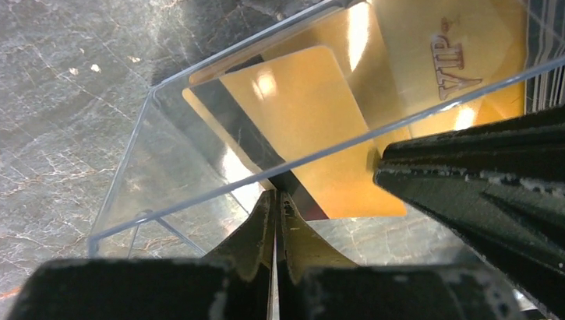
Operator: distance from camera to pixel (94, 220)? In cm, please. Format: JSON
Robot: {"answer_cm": 16.2}
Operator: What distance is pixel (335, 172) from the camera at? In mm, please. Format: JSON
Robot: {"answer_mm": 145}
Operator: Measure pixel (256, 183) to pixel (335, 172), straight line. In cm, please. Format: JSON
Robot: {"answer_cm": 3.5}
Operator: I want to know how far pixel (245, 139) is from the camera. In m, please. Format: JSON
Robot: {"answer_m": 0.132}
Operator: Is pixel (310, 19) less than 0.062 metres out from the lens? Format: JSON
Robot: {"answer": false}
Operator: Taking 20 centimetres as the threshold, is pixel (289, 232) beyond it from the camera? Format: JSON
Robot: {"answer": false}
